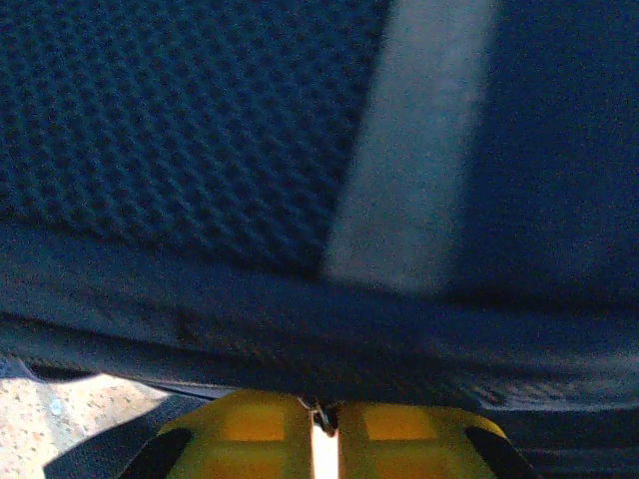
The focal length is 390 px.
Out of pixel 233,401 and pixel 15,424, which one is the farther away? Answer: Pixel 15,424.
Given 90 millimetres, is pixel 171,411 nearer the camera than that? (yes/no) Answer: No.
Who is nearer to the camera, pixel 378,441 or pixel 35,414? Answer: Pixel 378,441.
